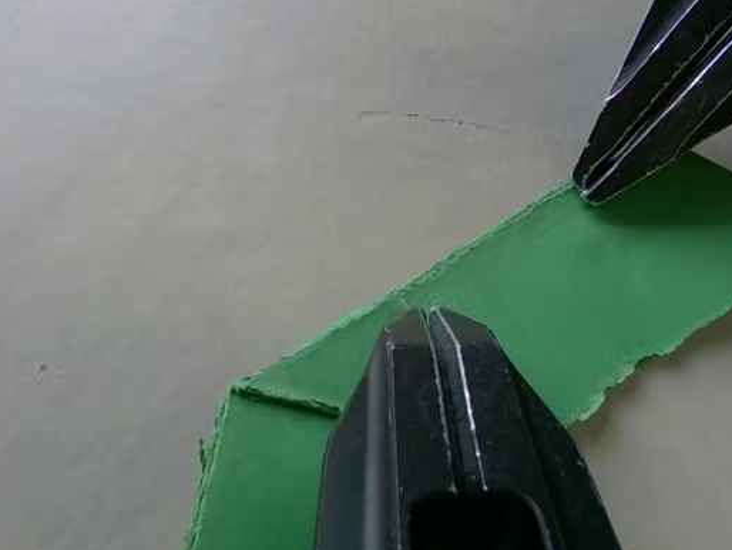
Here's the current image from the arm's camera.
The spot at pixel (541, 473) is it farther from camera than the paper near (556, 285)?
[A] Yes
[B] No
[B] No
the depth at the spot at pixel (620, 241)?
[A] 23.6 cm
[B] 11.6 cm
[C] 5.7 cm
[B] 11.6 cm
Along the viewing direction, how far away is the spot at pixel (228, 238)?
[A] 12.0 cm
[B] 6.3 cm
[A] 12.0 cm
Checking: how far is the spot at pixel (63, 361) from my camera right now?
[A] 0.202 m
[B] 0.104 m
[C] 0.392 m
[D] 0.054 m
[B] 0.104 m
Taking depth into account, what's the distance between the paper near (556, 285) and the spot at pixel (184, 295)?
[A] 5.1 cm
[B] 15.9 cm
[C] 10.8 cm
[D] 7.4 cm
[D] 7.4 cm
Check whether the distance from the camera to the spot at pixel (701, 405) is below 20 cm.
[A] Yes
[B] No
[A] Yes
